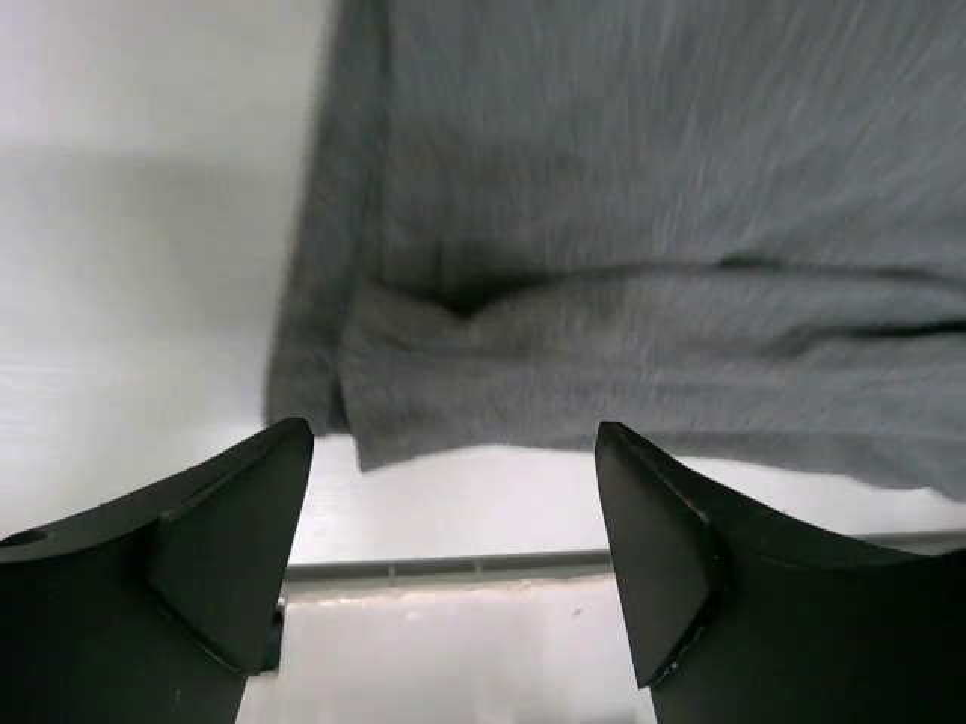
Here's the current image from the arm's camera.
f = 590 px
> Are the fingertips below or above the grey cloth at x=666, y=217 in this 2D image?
Below.
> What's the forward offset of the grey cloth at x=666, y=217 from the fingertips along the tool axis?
2.2 in.
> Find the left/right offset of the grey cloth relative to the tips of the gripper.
Right by 2.3 in.
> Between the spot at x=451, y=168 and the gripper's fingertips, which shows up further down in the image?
The gripper's fingertips.
